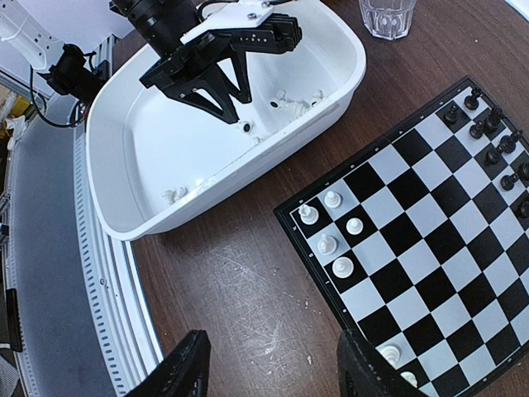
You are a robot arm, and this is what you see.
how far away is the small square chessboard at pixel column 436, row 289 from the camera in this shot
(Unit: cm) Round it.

22 cm

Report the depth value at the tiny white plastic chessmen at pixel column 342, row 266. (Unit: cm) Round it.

25 cm

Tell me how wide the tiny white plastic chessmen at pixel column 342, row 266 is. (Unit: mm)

19 mm

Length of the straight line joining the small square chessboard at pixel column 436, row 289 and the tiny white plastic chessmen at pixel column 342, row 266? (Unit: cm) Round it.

9 cm

